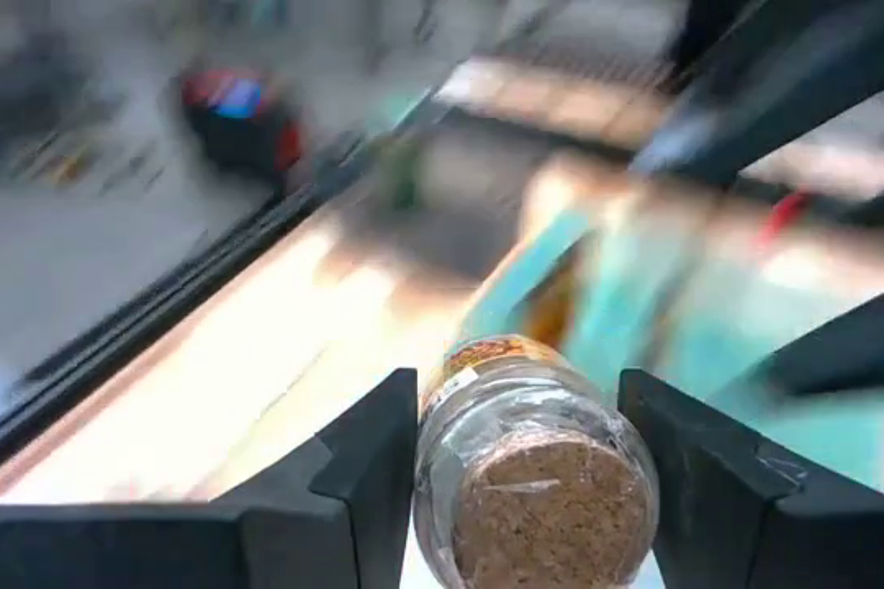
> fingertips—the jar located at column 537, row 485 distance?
around 3.8cm
